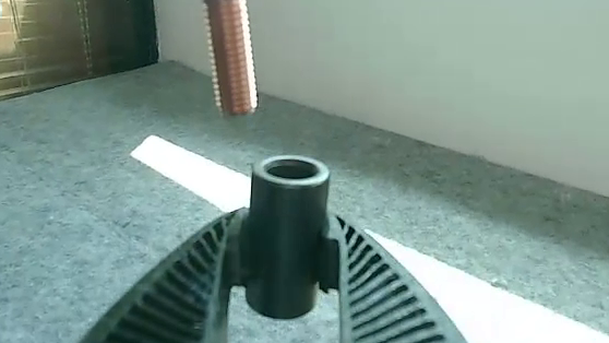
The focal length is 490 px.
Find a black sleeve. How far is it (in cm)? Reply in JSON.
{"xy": [288, 228], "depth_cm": 11.2}
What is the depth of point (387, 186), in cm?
45.0
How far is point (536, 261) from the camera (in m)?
0.36
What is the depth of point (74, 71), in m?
0.71
